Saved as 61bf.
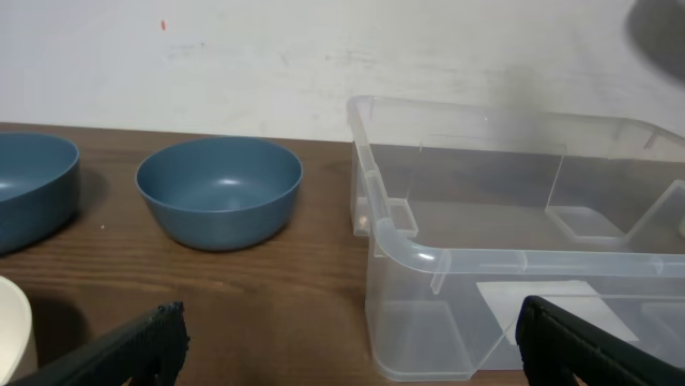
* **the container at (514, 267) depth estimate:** 18 cm.
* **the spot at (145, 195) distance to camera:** 31 cm.
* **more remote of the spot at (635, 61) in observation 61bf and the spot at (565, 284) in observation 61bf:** The spot at (635, 61) in observation 61bf.
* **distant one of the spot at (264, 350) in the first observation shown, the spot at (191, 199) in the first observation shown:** The spot at (191, 199) in the first observation shown.
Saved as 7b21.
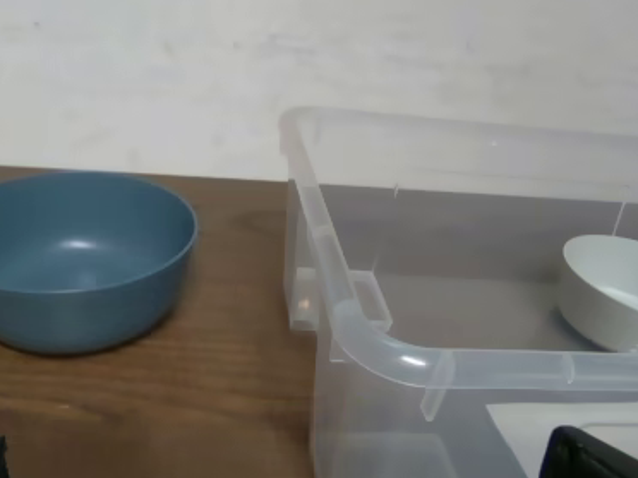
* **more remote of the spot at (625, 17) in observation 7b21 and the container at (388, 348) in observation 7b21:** The spot at (625, 17) in observation 7b21.
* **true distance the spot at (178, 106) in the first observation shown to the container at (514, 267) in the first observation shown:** 56 cm.
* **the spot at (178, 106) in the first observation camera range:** 57 cm.
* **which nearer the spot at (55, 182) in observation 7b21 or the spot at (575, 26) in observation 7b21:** The spot at (55, 182) in observation 7b21.
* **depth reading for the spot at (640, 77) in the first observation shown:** 57 cm.
